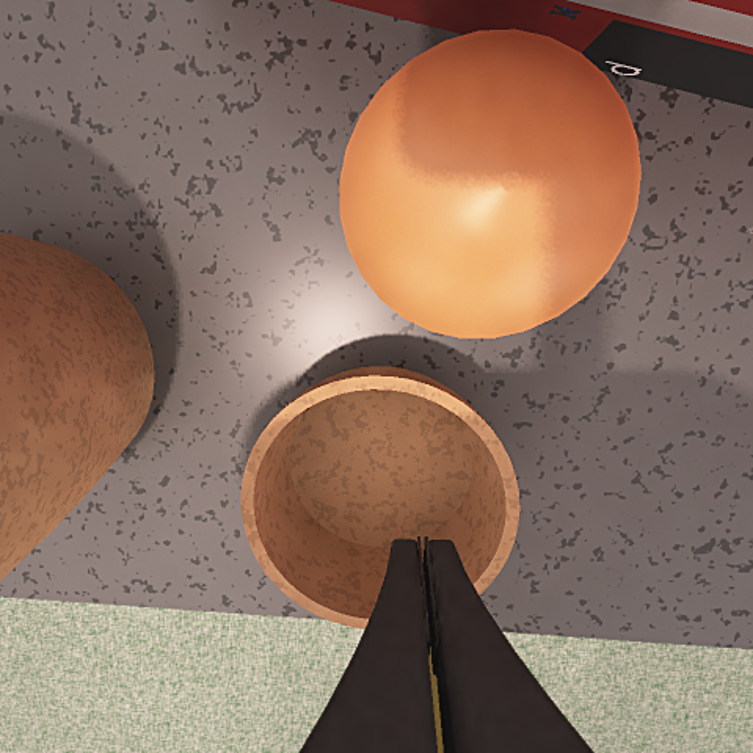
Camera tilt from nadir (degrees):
14°
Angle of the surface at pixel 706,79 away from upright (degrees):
0°
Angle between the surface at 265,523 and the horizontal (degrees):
85°
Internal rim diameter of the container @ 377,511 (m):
0.070 meters
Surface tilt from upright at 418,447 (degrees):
90°
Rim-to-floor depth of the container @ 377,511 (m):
0.032 meters
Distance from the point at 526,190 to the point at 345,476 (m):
0.113 meters
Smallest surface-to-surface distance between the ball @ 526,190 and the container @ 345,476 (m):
0.014 meters
